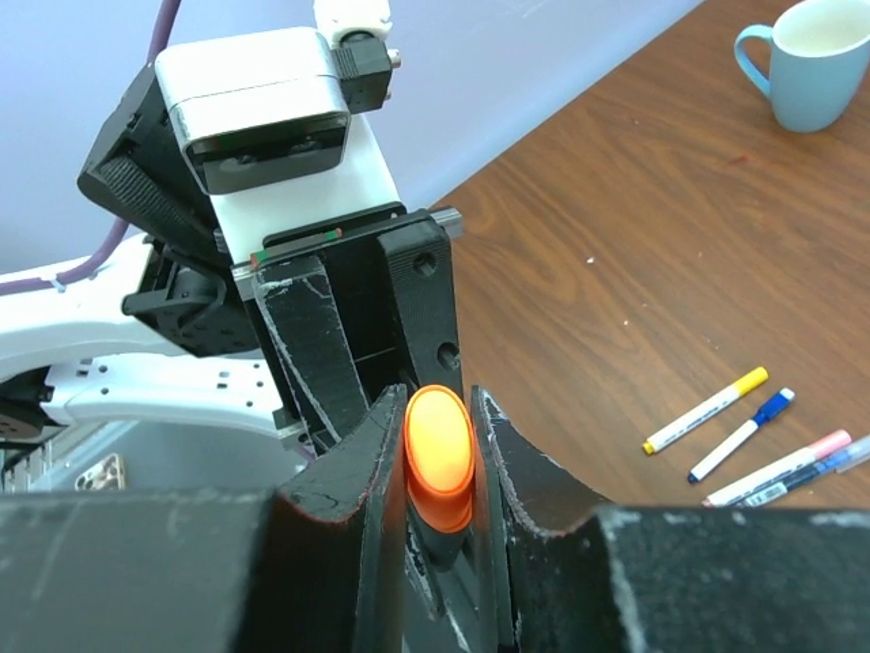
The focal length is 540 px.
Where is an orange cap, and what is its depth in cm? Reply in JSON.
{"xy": [439, 436], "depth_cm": 11.6}
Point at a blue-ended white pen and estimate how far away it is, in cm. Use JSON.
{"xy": [780, 400], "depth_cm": 43.7}
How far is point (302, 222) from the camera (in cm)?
17.3
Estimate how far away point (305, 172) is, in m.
0.165
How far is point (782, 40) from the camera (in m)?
0.501
